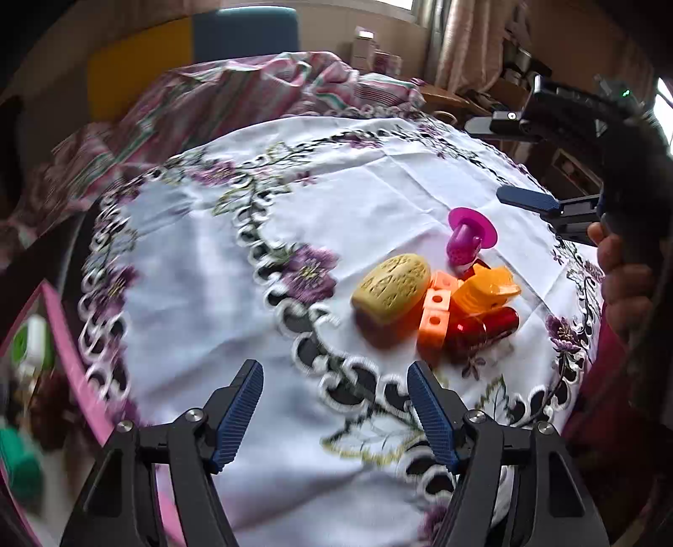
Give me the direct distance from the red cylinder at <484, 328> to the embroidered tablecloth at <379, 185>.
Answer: about 0.219 m
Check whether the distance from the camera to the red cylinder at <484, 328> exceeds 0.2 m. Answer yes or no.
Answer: no
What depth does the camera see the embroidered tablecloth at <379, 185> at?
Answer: about 0.302 m
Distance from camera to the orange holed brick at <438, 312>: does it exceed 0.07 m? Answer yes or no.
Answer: yes
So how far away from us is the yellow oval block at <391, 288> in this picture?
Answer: about 0.181 m
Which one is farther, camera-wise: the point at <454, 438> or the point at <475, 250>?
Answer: the point at <475, 250>
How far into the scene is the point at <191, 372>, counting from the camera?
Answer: about 0.153 m
